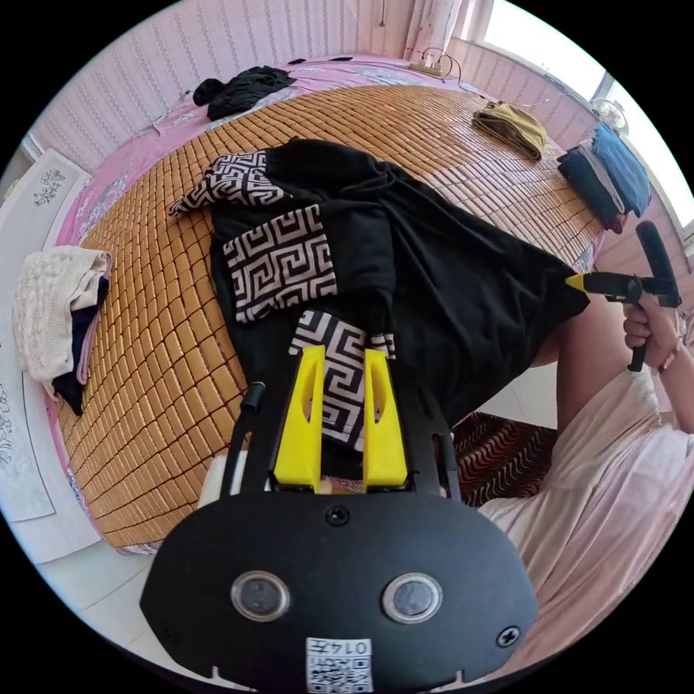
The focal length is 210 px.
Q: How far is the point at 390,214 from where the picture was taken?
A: approx. 9.2 inches
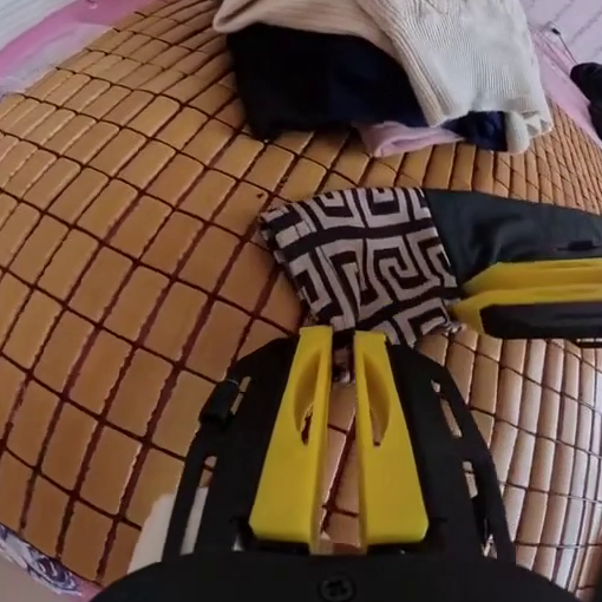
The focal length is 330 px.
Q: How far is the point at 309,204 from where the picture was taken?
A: approx. 7.8 inches
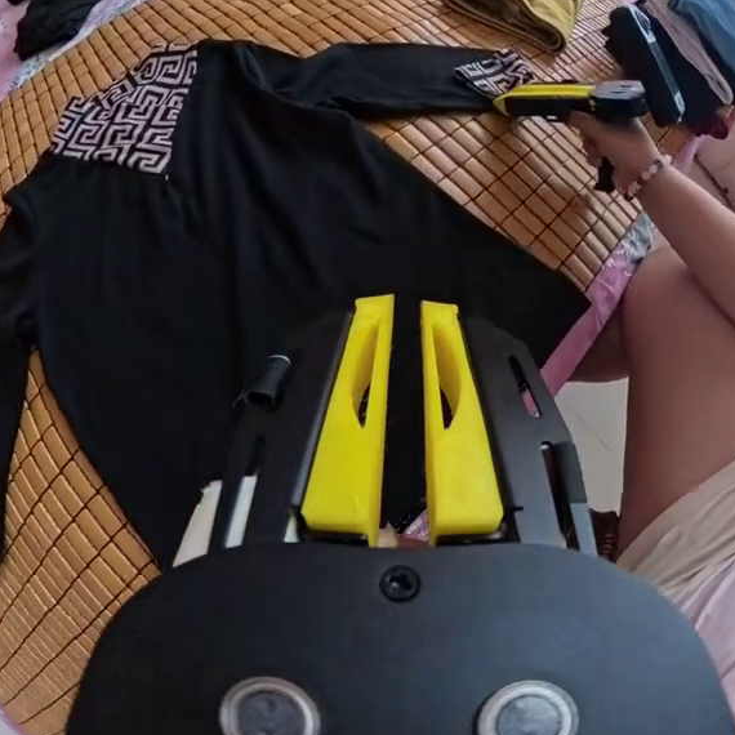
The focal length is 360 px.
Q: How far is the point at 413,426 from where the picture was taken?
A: approx. 12.1 inches
